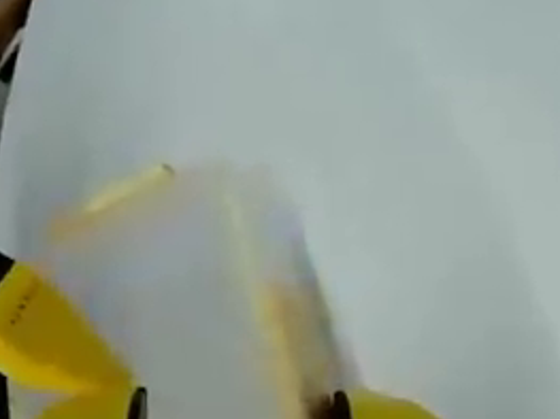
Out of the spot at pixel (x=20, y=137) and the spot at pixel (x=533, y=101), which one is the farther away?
The spot at pixel (x=20, y=137).
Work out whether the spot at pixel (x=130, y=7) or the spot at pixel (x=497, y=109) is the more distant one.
The spot at pixel (x=130, y=7).
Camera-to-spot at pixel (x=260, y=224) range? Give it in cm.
22.1cm.
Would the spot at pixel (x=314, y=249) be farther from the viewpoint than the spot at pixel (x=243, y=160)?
No.
